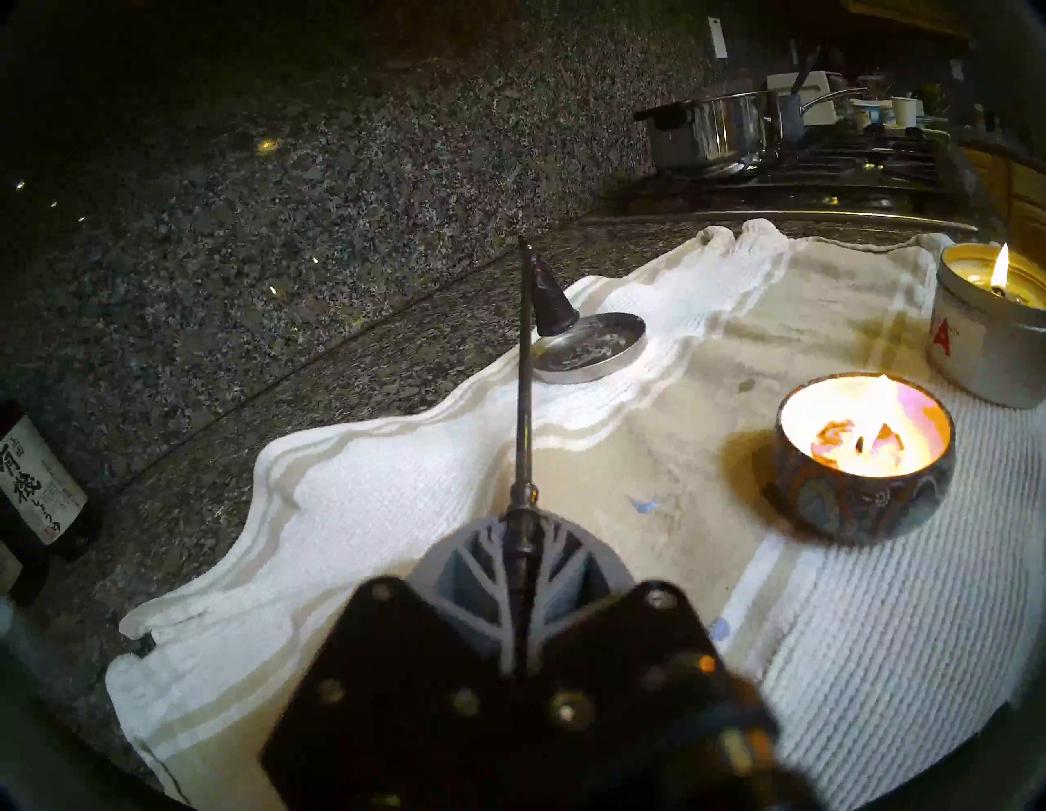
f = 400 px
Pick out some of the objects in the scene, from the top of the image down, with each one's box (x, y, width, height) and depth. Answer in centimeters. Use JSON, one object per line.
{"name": "stainless steel pot", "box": [634, 88, 231, 89], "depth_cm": 48.0}
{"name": "striped kitchen towel", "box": [106, 220, 940, 591], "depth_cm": 8.6}
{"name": "round metal lid", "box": [531, 313, 115, 70], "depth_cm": 25.9}

